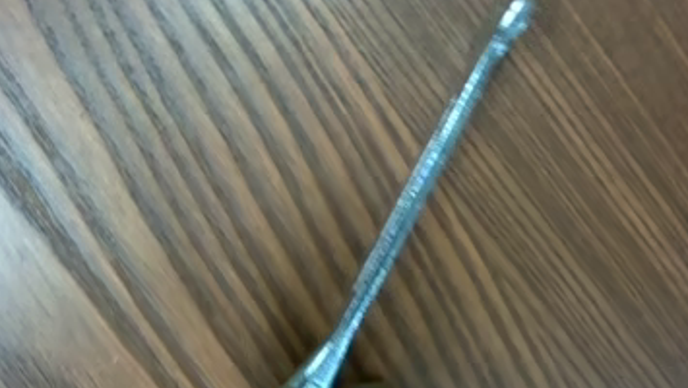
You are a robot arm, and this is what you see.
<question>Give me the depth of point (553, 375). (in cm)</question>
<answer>Approximately 17.4 centimetres</answer>
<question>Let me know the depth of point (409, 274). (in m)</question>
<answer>Approximately 0.168 metres</answer>
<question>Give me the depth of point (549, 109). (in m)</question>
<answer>Approximately 0.168 metres</answer>
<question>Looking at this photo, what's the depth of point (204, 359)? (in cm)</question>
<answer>Approximately 16.5 centimetres</answer>
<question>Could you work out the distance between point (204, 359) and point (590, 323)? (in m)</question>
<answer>Approximately 0.105 metres</answer>
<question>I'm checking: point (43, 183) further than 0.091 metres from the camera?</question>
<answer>Yes</answer>
